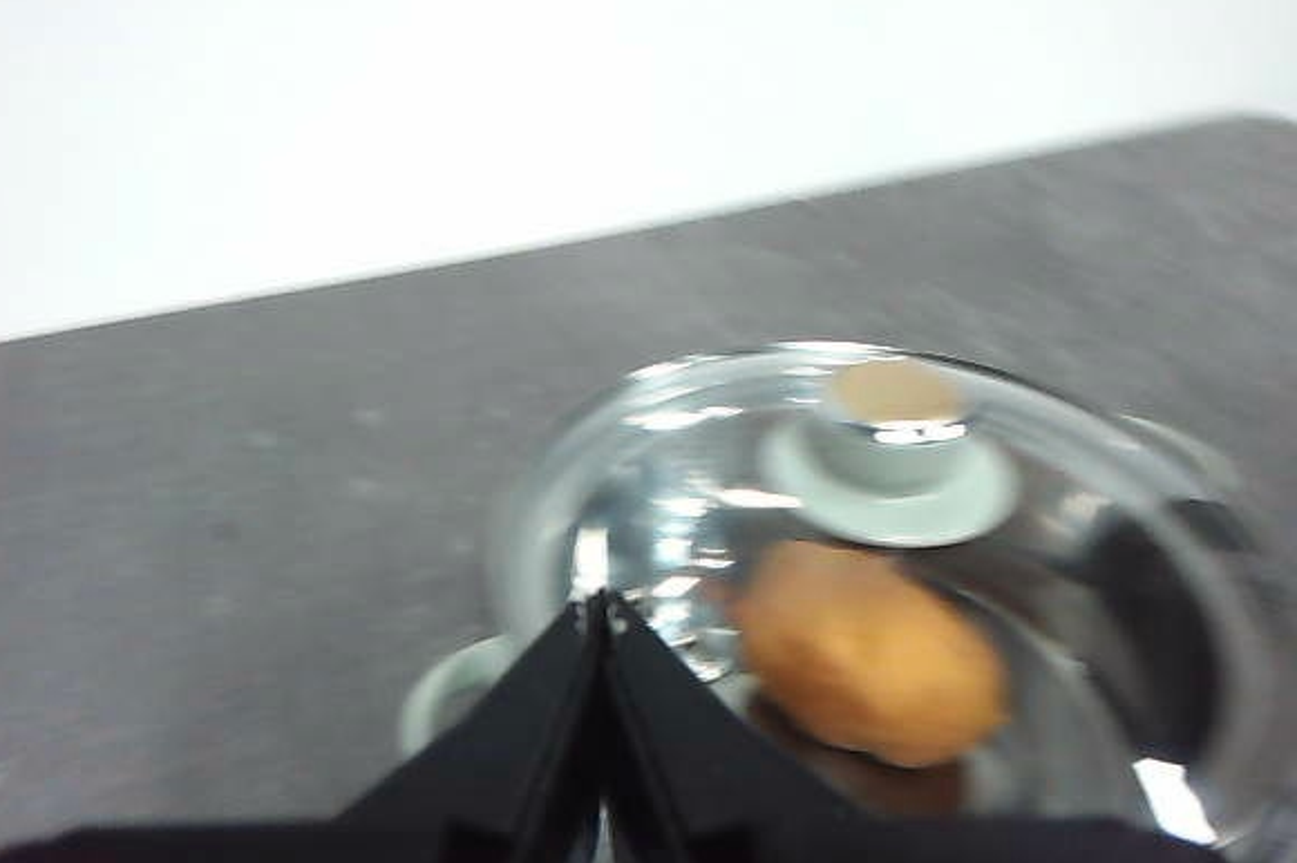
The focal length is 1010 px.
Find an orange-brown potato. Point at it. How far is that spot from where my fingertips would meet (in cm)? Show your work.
Where the fingertips would meet: at (597, 626), depth ≈ 13.3 cm
Orange-brown potato: at (868, 649), depth ≈ 32.4 cm
Forward = object depth - fingertip depth = 32.4 - 13.3 = 19.1 cm
Right of the fingertips ≈ 8.6 cm
Down from the fingertips ≈ 4.6 cm
Distance = √(forward² + right² + down²) = √(19.1² + 8.6² + 4.6²) = 21.4 cm
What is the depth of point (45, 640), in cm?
48.3
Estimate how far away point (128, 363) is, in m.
0.68
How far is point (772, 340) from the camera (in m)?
0.68
